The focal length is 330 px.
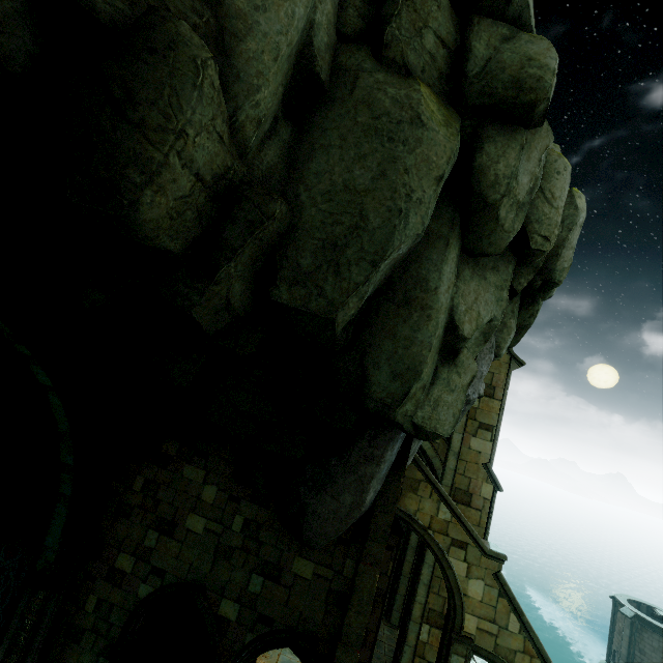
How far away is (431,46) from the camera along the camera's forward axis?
6.89 metres

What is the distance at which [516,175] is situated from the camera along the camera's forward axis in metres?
7.21

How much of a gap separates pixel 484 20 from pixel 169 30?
6759mm

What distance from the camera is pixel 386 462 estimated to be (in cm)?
853

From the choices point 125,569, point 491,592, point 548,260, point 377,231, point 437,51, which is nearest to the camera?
point 377,231

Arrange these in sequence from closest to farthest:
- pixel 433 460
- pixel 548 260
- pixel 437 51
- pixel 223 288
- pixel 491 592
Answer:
pixel 223 288 < pixel 437 51 < pixel 548 260 < pixel 491 592 < pixel 433 460

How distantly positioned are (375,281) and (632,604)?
147 feet

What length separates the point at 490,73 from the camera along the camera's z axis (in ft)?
22.9

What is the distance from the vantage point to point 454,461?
1638 cm

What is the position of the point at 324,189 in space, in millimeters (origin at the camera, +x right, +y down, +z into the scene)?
(-130, -2759, 6422)

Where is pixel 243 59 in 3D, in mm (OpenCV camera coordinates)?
(-1332, -4137, 5043)

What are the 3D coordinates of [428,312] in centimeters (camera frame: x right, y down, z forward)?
(214, -42, 734)

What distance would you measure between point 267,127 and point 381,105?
2.25 meters

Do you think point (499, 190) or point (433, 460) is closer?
point (499, 190)

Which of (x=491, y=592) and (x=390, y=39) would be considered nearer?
(x=390, y=39)

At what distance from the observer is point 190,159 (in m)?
4.39

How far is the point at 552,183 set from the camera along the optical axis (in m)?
8.53

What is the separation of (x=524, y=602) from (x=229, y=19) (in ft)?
366

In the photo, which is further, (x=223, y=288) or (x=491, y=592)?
(x=491, y=592)

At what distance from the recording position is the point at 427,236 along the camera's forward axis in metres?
7.54

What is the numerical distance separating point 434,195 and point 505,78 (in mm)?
3003

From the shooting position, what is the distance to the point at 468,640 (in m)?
11.1

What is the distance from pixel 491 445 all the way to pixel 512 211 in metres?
12.8
